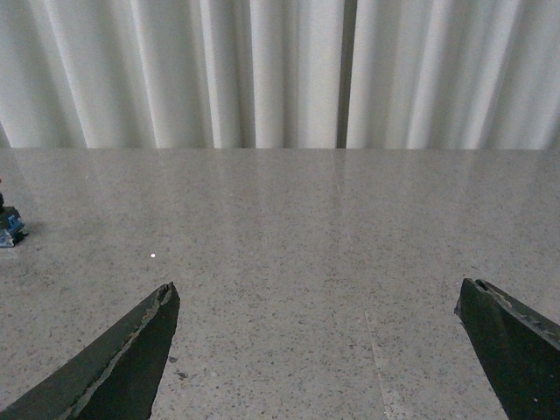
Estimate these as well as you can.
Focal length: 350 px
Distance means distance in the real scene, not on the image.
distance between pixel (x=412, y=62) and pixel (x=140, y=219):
52.1cm
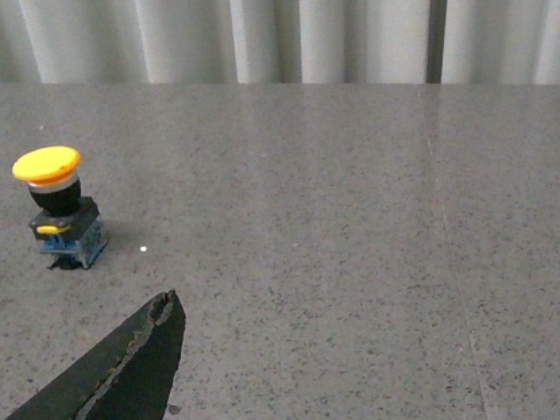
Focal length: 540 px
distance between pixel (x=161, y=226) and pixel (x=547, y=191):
31.2cm
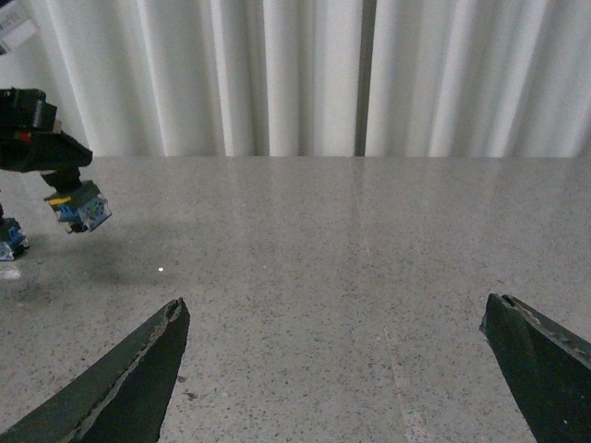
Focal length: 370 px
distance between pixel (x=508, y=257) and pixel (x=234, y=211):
33.2cm
